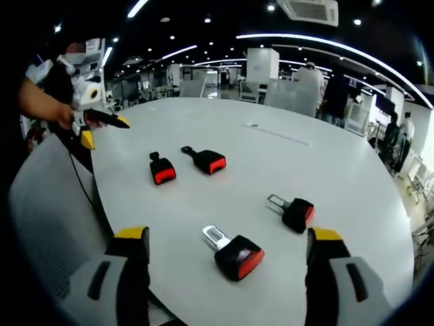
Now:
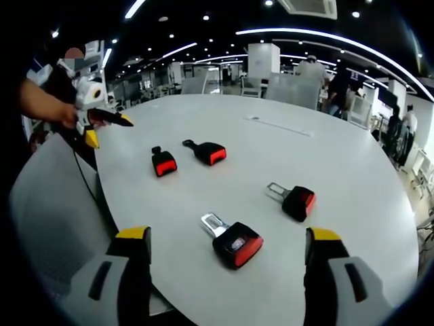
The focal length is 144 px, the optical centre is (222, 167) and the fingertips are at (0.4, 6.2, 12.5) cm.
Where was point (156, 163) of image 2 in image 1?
[154, 170]
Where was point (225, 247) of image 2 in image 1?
[227, 259]
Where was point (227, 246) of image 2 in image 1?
[229, 258]
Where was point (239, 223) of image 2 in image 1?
[240, 236]
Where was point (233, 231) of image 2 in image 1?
[235, 244]
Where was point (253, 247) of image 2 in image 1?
[255, 260]
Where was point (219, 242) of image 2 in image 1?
[221, 254]
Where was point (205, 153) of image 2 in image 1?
[205, 161]
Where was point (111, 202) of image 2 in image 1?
[108, 207]
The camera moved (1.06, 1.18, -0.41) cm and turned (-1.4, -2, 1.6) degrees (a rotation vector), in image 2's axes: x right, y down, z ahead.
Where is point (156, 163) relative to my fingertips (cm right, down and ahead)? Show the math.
In image 1: (154, 170)
Lens distortion: small
With the camera's turn undone = (154, 170) rotated by (1.4, 2, -1.6) degrees = (160, 168)
Parallax in y = 168 − 163 = 5 px, too small to triangulate
Estimated depth ≈ 27.8 cm
Right of the camera ≈ -13.7 cm
Down from the camera ≈ -0.8 cm
Offset = (right, down, depth) − fingertips = (-13.7, -0.8, 27.8) − (0.4, 6.2, 12.5) = (-14.1, -7.0, 15.3) cm
Between the fingers? no
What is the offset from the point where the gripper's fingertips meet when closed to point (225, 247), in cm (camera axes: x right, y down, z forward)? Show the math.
In image 1: (227, 259)
Lens distortion: too large to triangulate
Estimated depth ≈ 14.2 cm
Right of the camera ≈ 0.4 cm
Down from the camera ≈ 8.9 cm
Offset = (right, down, depth) − fingertips = (0.4, 8.9, 14.2) − (0.4, 6.2, 12.5) = (0.0, 2.7, 1.7) cm
Between the fingers? no
